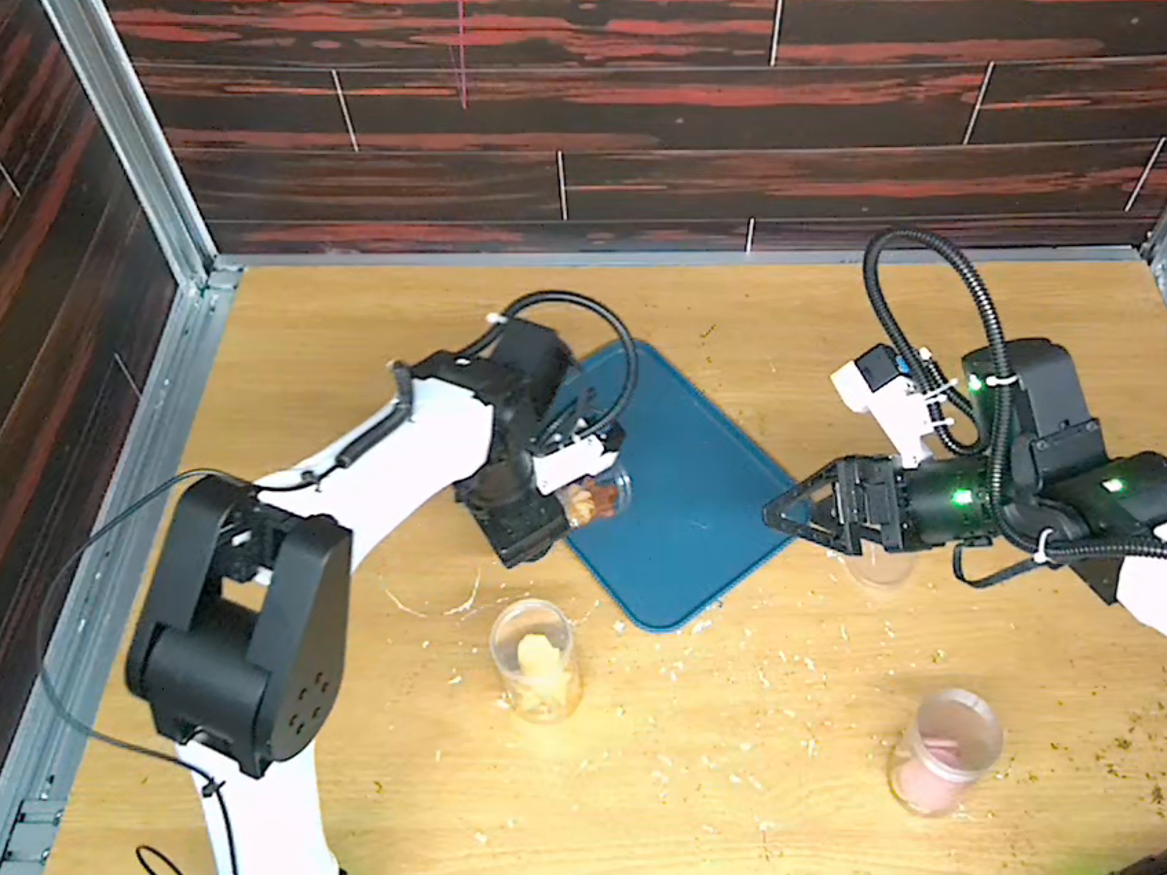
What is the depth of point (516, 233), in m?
1.226
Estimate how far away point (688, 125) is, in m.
1.089
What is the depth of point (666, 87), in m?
1.054
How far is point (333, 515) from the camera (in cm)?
52.6
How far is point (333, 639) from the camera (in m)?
0.519
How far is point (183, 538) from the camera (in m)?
0.511
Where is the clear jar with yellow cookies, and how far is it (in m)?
(534, 644), 0.862 m
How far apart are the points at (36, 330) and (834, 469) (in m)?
0.766
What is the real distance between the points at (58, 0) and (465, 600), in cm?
68.7
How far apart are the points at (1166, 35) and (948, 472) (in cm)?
62.6
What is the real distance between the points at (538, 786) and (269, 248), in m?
0.752
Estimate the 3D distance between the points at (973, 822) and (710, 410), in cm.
45.4
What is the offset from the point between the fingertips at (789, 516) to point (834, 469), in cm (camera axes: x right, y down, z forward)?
1.7, -4.5, -8.7
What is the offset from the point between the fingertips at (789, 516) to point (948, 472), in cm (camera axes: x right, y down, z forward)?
9.5, -4.3, -8.3
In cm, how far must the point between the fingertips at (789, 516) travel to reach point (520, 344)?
24.5
